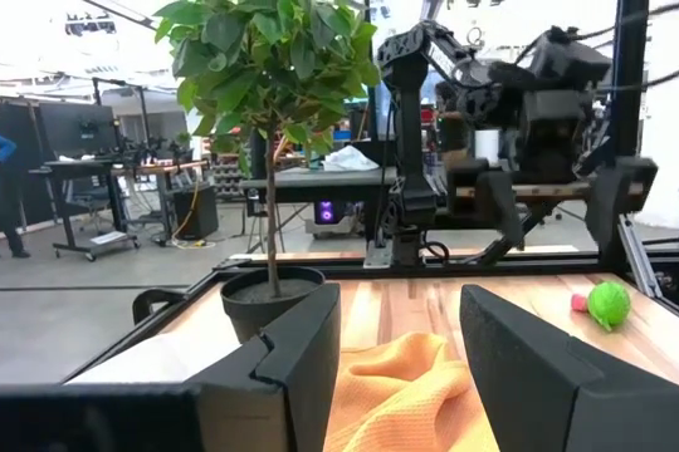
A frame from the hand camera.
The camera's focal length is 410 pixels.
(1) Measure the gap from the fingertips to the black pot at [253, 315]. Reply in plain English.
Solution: Looks like 38.6 cm.
